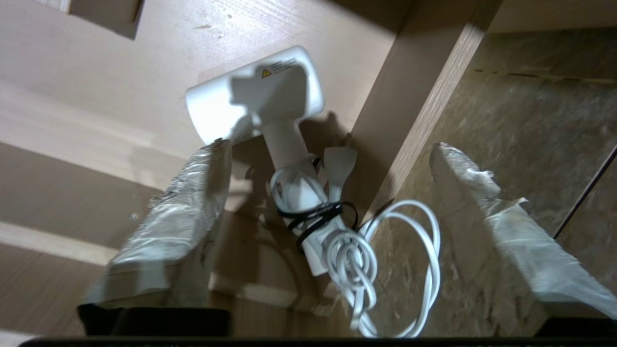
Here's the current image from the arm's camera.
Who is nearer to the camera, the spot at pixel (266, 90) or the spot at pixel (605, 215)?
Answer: spot at pixel (605, 215)
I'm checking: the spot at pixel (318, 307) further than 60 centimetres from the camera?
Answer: No
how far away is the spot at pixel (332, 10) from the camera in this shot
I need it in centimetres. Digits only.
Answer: 36.2
